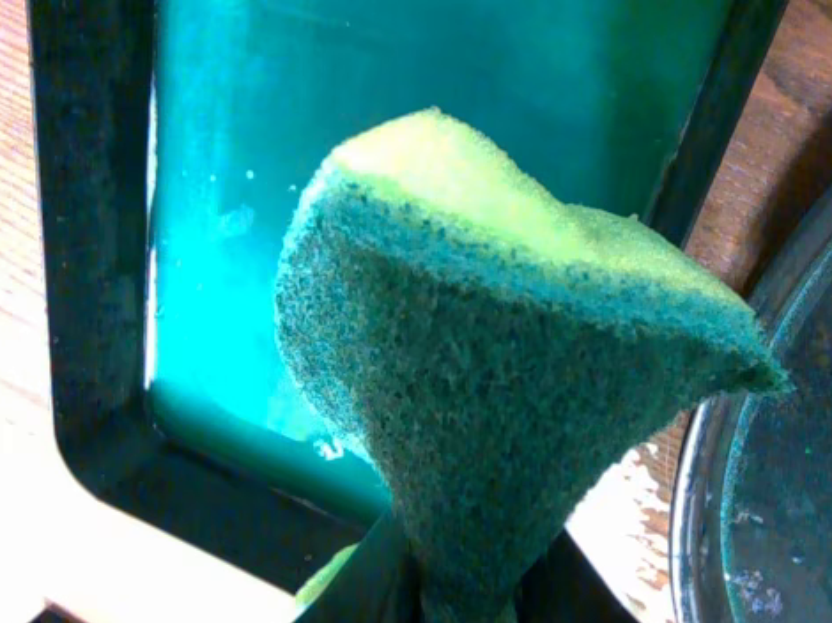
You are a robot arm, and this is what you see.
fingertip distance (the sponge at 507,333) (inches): 2
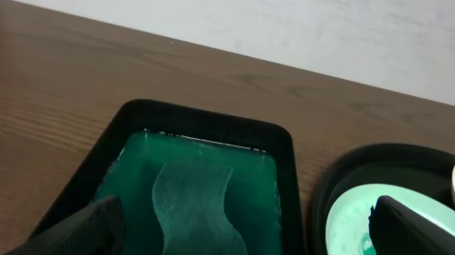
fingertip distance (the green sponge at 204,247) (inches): 6
